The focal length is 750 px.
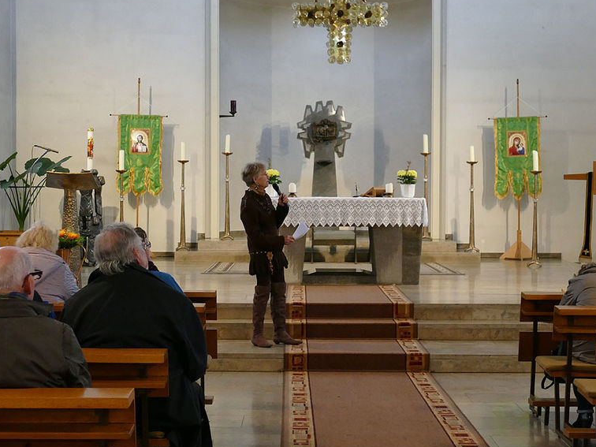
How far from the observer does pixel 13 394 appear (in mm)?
2289

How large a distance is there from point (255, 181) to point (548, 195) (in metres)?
7.01

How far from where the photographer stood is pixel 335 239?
1057cm

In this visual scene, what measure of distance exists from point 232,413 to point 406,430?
112cm

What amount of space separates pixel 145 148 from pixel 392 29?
4.71m

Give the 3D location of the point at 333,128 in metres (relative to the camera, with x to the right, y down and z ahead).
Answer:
(0.53, -1.39, 11.05)

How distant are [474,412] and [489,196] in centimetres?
709

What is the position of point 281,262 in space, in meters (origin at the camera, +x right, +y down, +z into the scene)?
(-0.13, 0.31, 5.85)

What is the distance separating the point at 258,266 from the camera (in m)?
5.84

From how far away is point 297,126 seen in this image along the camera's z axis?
11.8 m

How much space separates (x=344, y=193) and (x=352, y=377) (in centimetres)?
732

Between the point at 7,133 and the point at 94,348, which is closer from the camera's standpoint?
the point at 94,348

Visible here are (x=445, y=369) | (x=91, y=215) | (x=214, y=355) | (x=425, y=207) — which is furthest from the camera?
(x=91, y=215)

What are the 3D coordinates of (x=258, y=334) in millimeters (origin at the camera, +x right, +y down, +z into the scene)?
(-315, 896, 6070)

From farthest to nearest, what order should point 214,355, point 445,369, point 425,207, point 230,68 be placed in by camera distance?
point 230,68 > point 425,207 > point 445,369 > point 214,355

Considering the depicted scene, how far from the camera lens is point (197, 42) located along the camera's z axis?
11.3m

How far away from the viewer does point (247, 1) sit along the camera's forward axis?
12.5 m

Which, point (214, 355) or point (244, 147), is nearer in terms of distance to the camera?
point (214, 355)

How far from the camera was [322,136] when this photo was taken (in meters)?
11.0

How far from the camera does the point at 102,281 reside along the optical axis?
3109 mm

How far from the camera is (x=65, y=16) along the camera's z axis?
11250 millimetres

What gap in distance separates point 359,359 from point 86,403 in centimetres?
384

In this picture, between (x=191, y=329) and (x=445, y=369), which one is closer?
(x=191, y=329)
